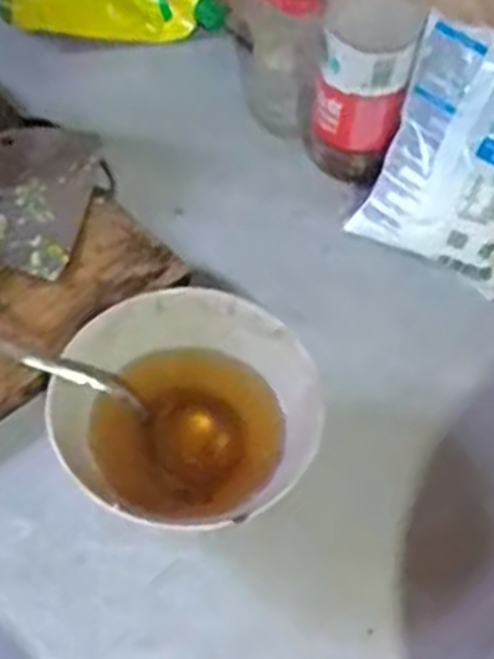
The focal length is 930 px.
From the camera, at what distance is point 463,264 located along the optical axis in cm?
65.1

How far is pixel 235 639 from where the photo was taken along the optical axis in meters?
0.51

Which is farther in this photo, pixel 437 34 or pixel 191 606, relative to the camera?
pixel 437 34

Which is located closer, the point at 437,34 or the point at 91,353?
the point at 91,353

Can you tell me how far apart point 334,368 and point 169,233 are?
15.3 cm

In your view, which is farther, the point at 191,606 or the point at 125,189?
the point at 125,189

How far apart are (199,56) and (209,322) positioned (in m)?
0.33

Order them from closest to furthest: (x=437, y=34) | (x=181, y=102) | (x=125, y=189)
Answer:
(x=437, y=34) → (x=125, y=189) → (x=181, y=102)

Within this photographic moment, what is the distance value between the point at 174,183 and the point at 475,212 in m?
0.22

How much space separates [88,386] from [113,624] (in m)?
0.14

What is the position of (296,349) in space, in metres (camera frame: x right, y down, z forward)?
(0.029, 0.012, 0.535)

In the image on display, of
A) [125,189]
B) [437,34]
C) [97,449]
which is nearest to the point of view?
[97,449]

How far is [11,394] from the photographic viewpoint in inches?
22.83

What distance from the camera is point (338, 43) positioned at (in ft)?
2.01

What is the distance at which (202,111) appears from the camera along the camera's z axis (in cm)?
80.4

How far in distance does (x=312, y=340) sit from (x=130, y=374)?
15.4cm

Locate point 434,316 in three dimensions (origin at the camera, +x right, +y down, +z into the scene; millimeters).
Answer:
(130, -8, 644)

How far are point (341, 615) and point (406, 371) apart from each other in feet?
0.61

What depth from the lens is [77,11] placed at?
0.78 meters

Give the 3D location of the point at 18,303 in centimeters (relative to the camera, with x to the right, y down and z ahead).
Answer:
(-14.6, -1.6, 60.8)

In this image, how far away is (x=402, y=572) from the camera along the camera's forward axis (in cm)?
53.9

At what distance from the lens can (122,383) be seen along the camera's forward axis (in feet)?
1.76

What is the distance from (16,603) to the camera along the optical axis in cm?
52.1
